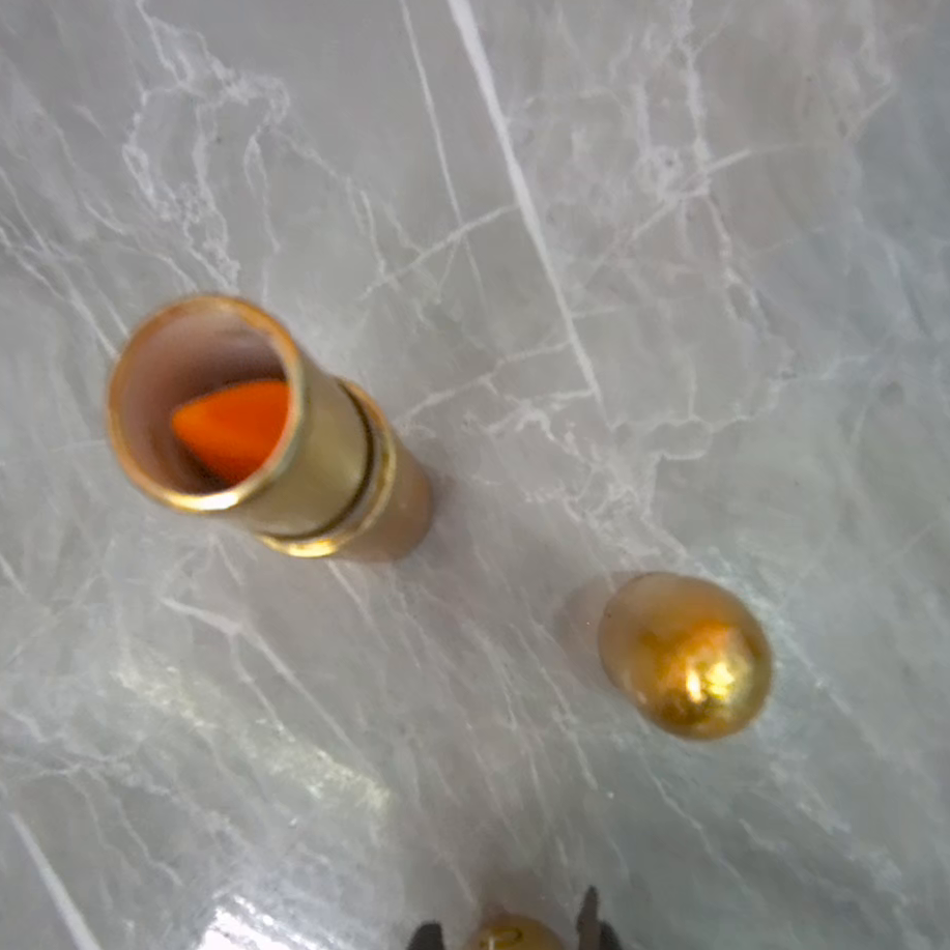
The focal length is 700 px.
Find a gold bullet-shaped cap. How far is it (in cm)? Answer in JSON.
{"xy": [685, 653], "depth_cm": 7.4}
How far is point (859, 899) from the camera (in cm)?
10.7
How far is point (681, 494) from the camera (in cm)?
11.1
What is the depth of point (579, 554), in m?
0.111
